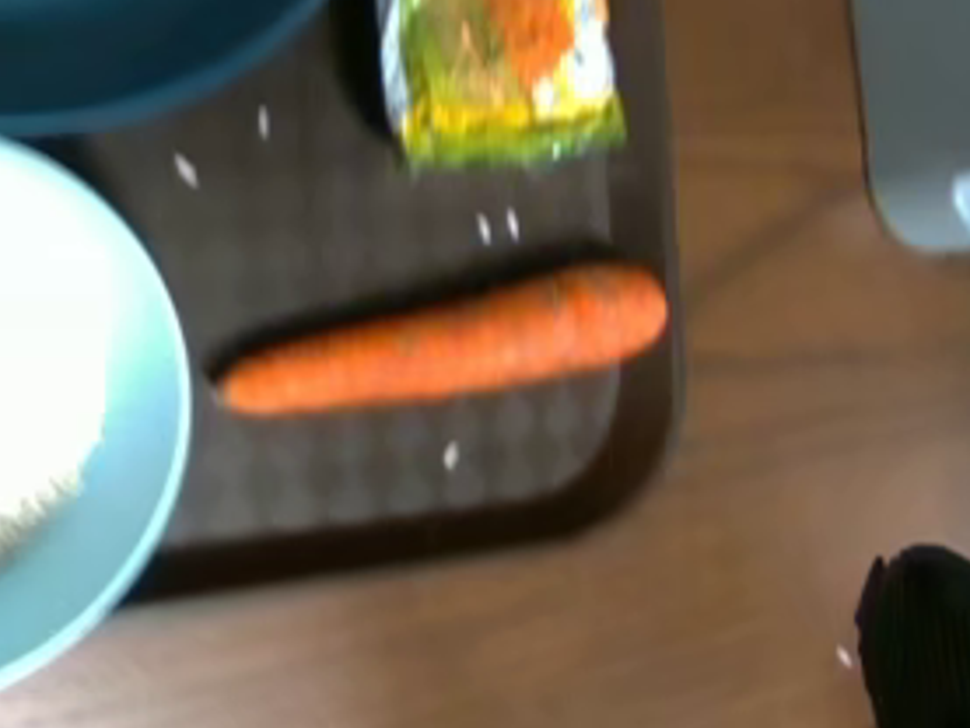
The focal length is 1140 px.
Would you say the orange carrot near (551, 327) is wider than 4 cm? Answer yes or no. no
